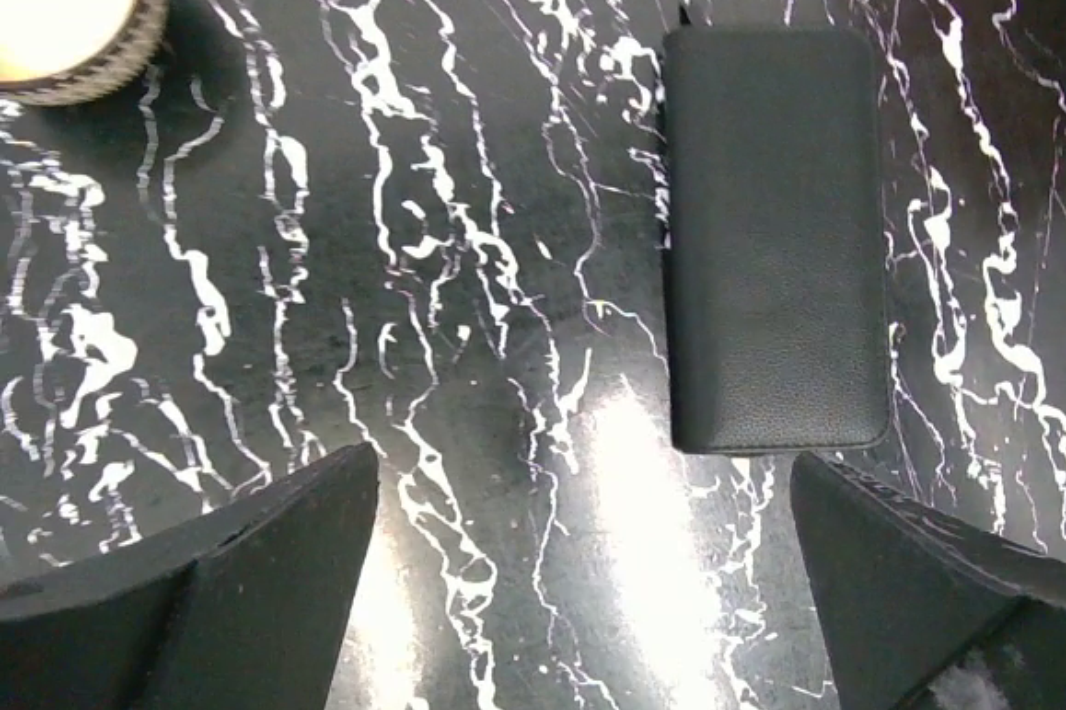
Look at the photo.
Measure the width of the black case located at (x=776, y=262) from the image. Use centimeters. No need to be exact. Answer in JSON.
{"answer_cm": 11}

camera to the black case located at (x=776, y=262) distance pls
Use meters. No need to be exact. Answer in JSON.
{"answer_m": 0.37}

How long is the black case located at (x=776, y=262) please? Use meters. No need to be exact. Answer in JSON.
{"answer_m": 0.22}

